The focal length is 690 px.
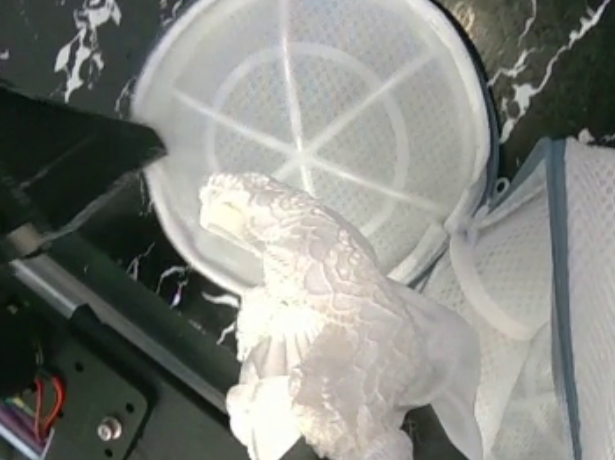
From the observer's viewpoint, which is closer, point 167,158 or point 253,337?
point 253,337

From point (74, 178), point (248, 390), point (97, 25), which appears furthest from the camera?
point (97, 25)

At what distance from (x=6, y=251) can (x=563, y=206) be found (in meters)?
0.21

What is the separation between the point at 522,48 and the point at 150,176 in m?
0.18

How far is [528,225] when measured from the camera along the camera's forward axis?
0.29m

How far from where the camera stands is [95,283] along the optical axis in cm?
41.5

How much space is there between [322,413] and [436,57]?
0.22 meters

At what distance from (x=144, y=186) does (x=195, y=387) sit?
0.12 metres

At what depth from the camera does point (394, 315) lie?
0.409 feet

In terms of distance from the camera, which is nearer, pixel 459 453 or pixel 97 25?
pixel 459 453

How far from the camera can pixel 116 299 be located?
1.352 ft

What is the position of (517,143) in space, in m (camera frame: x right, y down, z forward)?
(0.090, -0.037, 0.292)

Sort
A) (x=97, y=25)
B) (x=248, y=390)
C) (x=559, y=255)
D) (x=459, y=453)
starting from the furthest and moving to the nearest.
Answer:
(x=97, y=25)
(x=559, y=255)
(x=248, y=390)
(x=459, y=453)

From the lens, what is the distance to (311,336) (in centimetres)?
12.3

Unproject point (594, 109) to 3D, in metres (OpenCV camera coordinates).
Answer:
(0.117, -0.049, 0.276)

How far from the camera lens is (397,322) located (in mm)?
123

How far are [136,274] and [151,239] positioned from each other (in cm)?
2.5

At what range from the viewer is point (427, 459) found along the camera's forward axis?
96mm

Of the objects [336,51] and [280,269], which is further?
[336,51]

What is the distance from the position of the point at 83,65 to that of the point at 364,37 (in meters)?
0.16

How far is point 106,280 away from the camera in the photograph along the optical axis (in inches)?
16.16

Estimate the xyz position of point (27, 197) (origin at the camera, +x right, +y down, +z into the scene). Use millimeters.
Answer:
(-105, -11, 275)

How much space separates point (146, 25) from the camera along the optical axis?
0.36m
